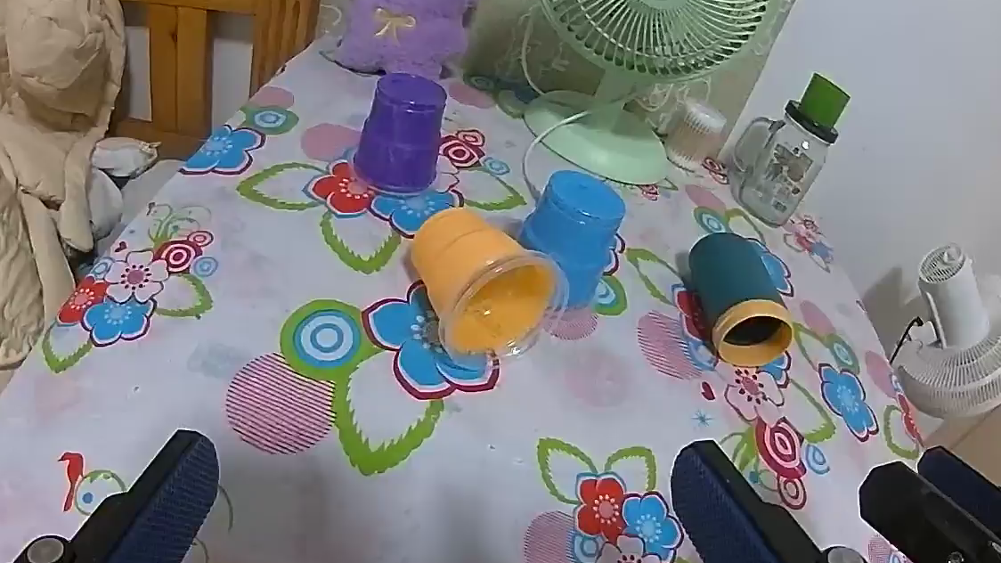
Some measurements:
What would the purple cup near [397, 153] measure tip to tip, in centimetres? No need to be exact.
9 cm
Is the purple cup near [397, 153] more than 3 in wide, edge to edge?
no
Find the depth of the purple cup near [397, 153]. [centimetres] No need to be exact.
40 cm
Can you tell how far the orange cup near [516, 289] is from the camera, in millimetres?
318 mm
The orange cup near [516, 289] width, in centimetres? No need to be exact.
9 cm
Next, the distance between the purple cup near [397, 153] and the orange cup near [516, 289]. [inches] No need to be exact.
6 in
